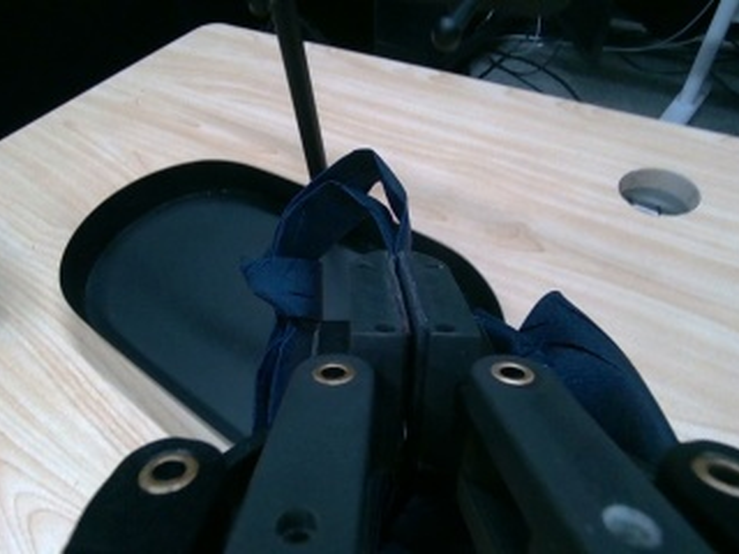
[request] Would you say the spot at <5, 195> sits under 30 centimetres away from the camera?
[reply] No
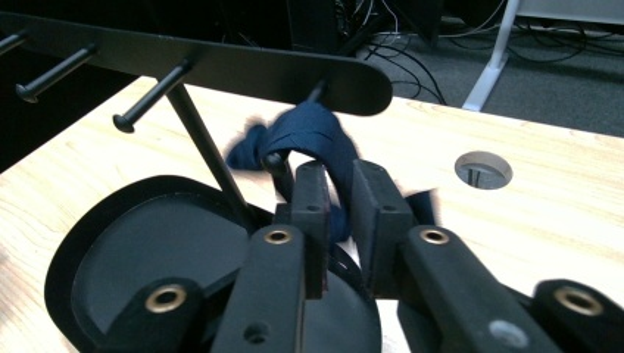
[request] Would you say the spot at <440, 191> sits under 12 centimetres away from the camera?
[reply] No
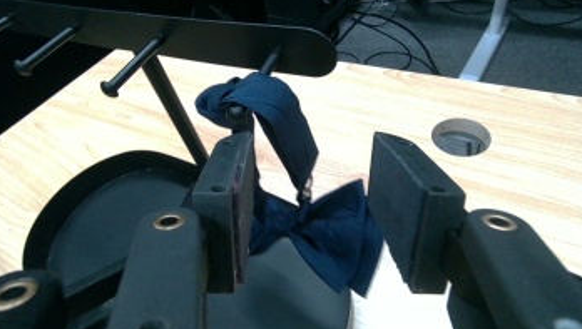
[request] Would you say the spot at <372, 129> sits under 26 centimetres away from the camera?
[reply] No
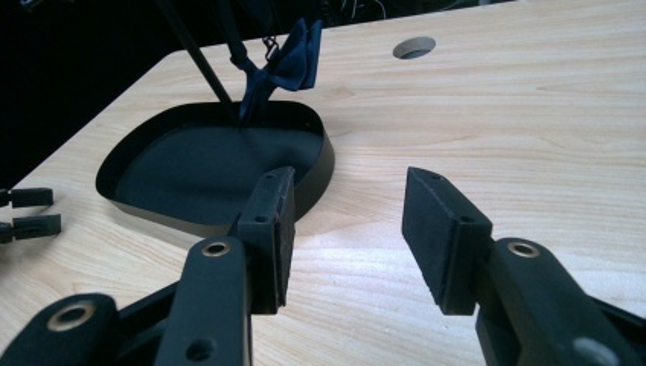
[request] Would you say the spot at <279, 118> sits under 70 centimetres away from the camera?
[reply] Yes
